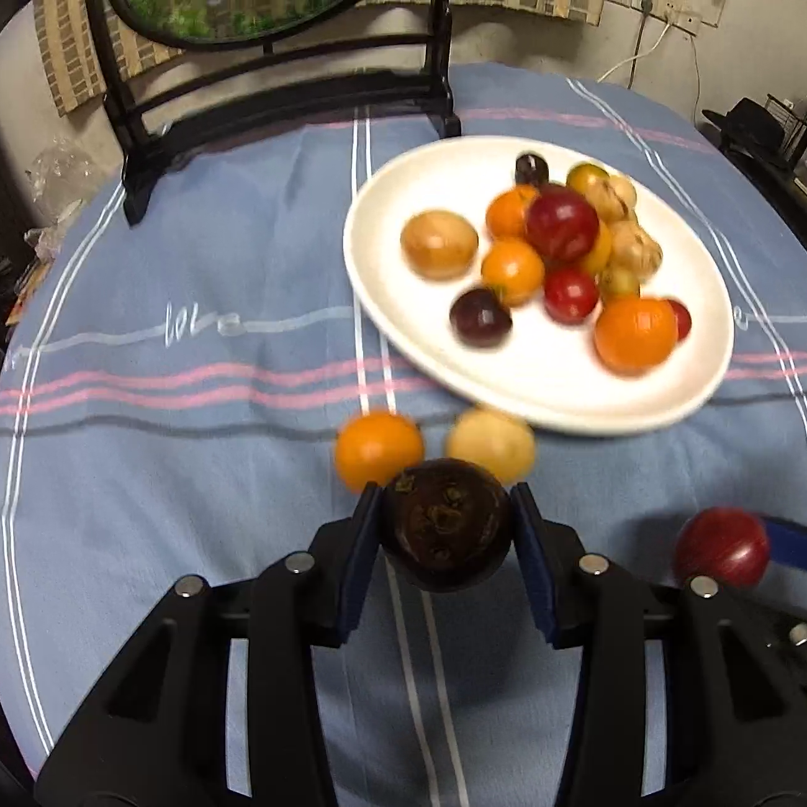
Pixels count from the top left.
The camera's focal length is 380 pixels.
From the camera's view, relative to the red tomato at 570,290, the dark brown fruit at 446,514 is on the left.
Vertical direction in the photo, the dark brown fruit at 446,514 to the white plate at 546,377: up.
Shifting the red tomato at 570,290 onto where the white plate at 546,377 is means going, along the camera's axes, 1.5 centimetres to the left, 4.7 centimetres down and 0.2 centimetres forward.
Pushing the red tomato at 570,290 to the dark brown fruit at 446,514 moves it, in depth from the camera, closer
